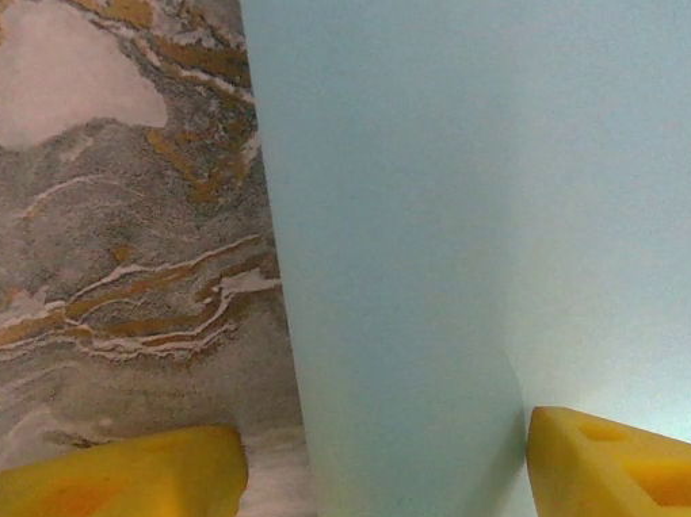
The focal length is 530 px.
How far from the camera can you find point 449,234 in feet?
0.276

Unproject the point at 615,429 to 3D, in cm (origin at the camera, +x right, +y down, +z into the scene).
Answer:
(4.1, 2.6, 7.9)

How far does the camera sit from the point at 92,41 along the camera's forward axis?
2.66 inches

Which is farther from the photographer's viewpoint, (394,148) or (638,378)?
(638,378)

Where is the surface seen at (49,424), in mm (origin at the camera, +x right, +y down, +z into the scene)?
(-46, 26, 84)

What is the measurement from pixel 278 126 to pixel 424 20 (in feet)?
0.083

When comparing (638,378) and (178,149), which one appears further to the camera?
(638,378)

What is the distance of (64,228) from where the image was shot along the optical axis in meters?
0.075

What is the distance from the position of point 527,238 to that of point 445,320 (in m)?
0.019

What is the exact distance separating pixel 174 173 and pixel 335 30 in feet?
0.098

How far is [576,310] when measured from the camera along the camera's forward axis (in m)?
0.095

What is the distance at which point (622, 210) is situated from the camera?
90 millimetres

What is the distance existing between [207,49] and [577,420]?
0.255 feet

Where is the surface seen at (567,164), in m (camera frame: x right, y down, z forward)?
(0.036, -0.015, 0.085)

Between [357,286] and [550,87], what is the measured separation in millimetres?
43

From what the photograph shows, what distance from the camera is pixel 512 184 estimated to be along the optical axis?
8.4cm

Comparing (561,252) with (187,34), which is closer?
(187,34)

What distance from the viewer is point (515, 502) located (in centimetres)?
10.4

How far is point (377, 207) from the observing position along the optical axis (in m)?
0.080

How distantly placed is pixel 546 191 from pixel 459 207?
1.6cm

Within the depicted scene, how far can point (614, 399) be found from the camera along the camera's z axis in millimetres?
104
